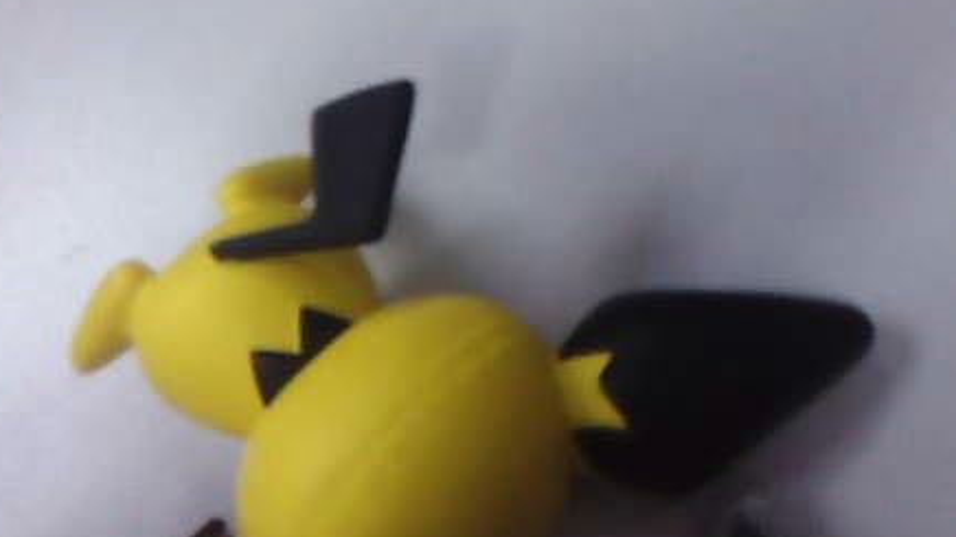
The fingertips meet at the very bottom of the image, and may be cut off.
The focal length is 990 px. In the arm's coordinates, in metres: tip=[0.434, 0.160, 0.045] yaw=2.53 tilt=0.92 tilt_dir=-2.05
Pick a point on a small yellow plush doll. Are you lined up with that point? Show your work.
Small yellow plush doll: at (389, 446)
Going straight down, the gripper lands at: (482, 533)
Error right in the image: about -0.003 m
Error up in the image: about 0.006 m
Image right, in the arm's axes = (cos(yaw), sin(yaw)) = (cos(2.53), sin(2.53)) = (-0.819, 0.574)
Image up, in the arm's axes = (-sin(yaw), cos(yaw)) = (-0.574, -0.819)
Move = error right * image right + error up * image up = -0.003 * (-0.819, 0.574) + 0.006 * (-0.574, -0.819) = (-0.001, -0.007) m
Goal = tip + move = (0.434, 0.160) + (-0.001, -0.007) = (0.433, 0.153) m
Length of the move = sqrt((-0.001)^2 + (-0.007)^2) = 0.007 m
Lined up (within 0.02 m)? 0.007 < 0.02, so yes
